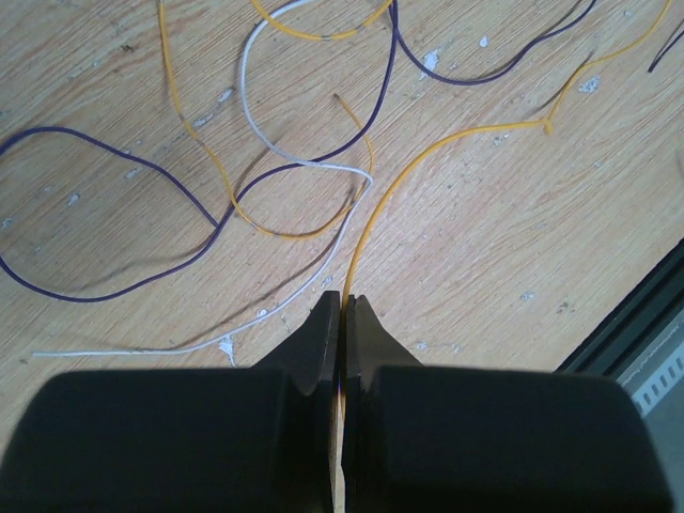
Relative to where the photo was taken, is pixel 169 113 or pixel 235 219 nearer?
pixel 169 113

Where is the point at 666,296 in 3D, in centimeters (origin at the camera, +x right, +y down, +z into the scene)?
(27.1, 3.3, 34.6)

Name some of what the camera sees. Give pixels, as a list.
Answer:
- yellow strand (373, 218)

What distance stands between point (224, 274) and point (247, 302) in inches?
0.79

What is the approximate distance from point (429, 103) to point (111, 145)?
156 mm

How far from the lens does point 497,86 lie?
235 mm

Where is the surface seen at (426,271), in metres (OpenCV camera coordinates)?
(0.051, 0.009, 0.254)

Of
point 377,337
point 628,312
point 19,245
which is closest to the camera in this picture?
point 377,337

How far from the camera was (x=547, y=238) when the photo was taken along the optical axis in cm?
28.2

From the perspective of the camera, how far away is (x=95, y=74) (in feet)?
0.55

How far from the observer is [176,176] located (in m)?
0.19

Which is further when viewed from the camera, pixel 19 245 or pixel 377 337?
pixel 19 245

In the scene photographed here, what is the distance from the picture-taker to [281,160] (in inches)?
8.04

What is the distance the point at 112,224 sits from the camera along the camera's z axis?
0.609 feet

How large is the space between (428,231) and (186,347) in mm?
148

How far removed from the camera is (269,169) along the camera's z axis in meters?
0.20

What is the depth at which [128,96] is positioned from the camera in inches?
6.86

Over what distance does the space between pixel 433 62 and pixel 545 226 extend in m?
0.13
